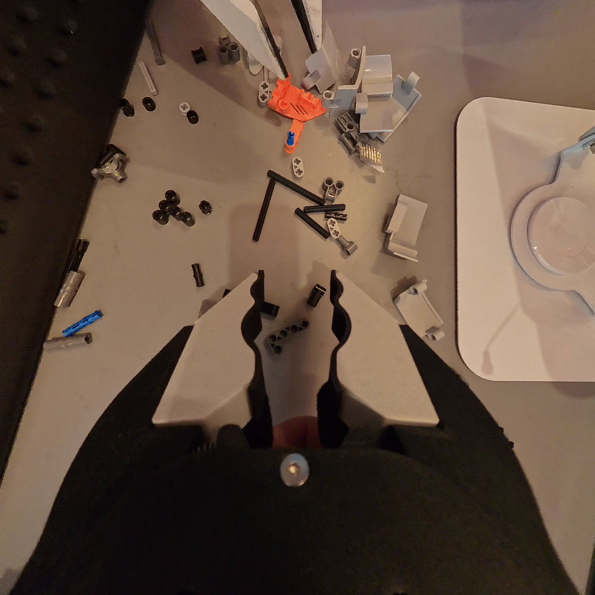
distance from camera to the surface at (x=530, y=264)? A rough figure will do.
Answer: 19 centimeters
Estimate the distance from the camera to the surface at (x=526, y=203). A rough figure will do.
Answer: 20 centimeters
How far does the camera sit from the surface at (x=232, y=158)? A rough figure will do.
Answer: 18 centimeters
